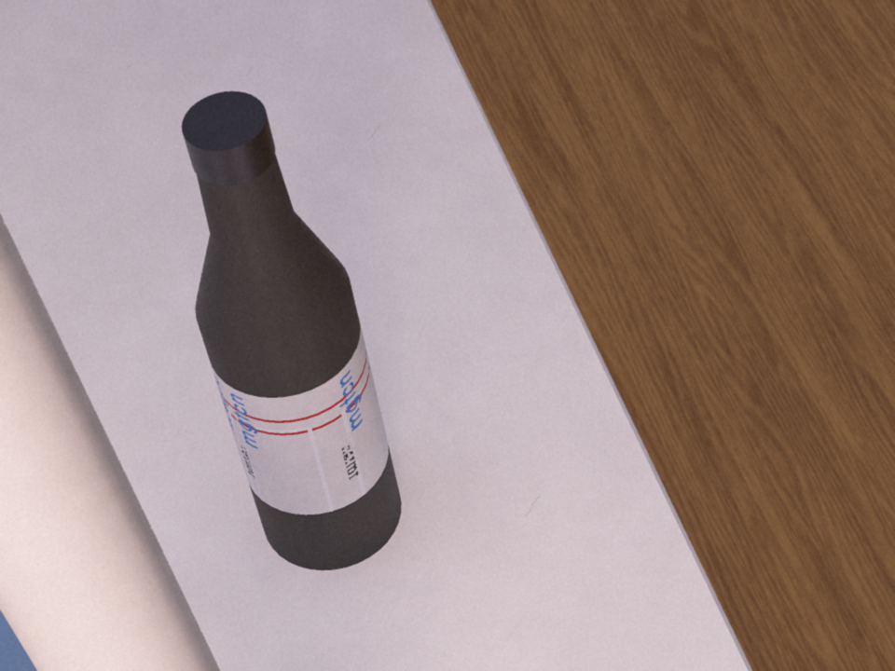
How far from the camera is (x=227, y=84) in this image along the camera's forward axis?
111.0cm

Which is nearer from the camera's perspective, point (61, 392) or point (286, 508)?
point (61, 392)

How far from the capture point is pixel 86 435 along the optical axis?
0.51m

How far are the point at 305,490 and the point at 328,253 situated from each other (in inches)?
4.20

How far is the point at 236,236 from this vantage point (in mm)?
771

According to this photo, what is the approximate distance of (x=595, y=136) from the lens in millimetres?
2347

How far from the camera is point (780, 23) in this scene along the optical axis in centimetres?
242.9

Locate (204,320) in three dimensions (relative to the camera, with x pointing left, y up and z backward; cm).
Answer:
(9.1, 0.6, -80.8)

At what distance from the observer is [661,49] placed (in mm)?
2425

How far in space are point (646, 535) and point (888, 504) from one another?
1.14m

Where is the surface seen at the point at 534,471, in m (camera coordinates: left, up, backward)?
(-0.037, -0.058, -0.924)

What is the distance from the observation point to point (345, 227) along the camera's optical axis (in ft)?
3.39

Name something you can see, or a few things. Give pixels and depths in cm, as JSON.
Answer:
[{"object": "bottle", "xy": [287, 350], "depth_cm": 79.9}]

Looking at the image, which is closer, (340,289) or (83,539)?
(83,539)

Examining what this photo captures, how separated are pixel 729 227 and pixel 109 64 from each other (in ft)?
3.94

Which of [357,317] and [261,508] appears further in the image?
[261,508]

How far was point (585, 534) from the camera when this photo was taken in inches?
35.40

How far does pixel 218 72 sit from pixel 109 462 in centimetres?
61.9
